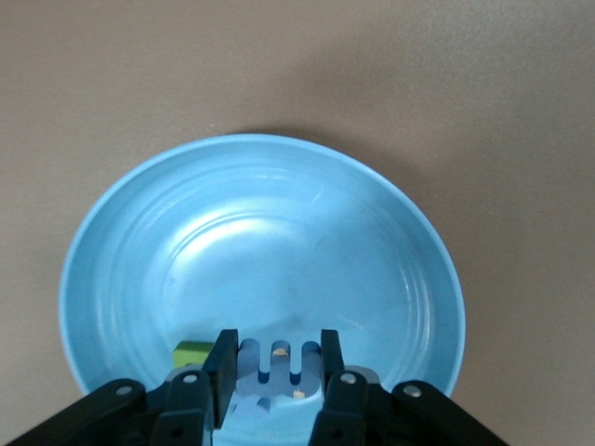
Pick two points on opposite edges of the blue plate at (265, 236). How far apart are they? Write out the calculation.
True span ≈ 18.1 cm
Edges: (65, 262), (452, 264)
Span in pixels = √((452 - 65)² + (264 - 262)²) = 387 px
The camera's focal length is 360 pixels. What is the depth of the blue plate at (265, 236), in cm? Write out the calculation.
Depth = focal length × true span / span in pixels = 360 × 18.1 / 387 = 16.8 cm
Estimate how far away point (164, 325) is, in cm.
20.2
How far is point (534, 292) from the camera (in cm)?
19.3
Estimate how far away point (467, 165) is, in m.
0.178
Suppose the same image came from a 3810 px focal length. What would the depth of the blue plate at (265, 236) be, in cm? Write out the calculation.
Depth = focal length × true span / span in pixels = 3810 × 18.1 / 387 = 178.2 cm
